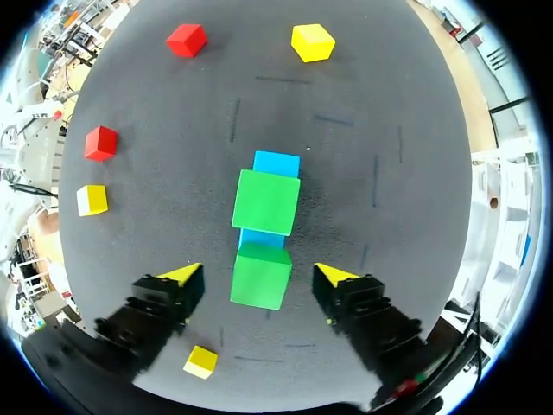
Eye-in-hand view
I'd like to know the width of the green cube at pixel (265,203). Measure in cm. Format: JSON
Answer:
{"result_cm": 3.0}
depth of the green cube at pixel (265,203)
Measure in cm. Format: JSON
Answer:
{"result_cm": 9.0}
